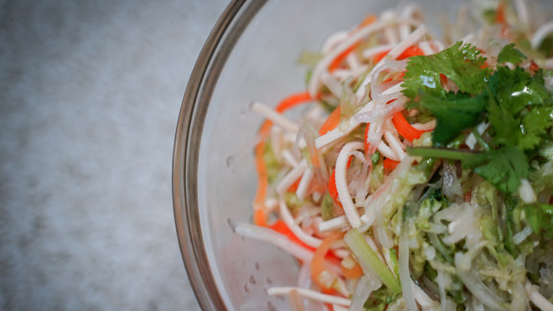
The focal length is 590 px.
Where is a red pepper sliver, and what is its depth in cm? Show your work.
Position in the image: (260, 157)
Endpoints: (255, 222), (288, 96)
Size in pixels = sqrt((288 - 255)**2 + (222 - 96)**2) = 130 px
Actual size ~ 5.1 cm
Distance = focal length * actual size / size in pixels = 590 * 5.1 / 130 = 23.1 cm
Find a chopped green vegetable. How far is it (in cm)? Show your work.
Position in the image: (371, 259)
Endpoints: (347, 232), (400, 292)
Size in pixels = sqrt((400 - 347)**2 + (292 - 232)**2) = 80 px
Actual size ~ 2.6 cm
Distance = focal length * actual size / size in pixels = 590 * 2.6 / 80 = 19.2 cm
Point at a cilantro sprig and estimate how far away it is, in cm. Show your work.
Position in the image: (478, 104)
Endpoints: (411, 57), (535, 147)
Size in pixels = sqrt((535 - 411)**2 + (147 - 57)**2) = 153 px
Actual size ~ 4.7 cm
Distance = focal length * actual size / size in pixels = 590 * 4.7 / 153 = 18.1 cm
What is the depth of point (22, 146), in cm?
26.2
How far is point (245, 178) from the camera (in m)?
0.233
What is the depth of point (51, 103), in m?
0.266
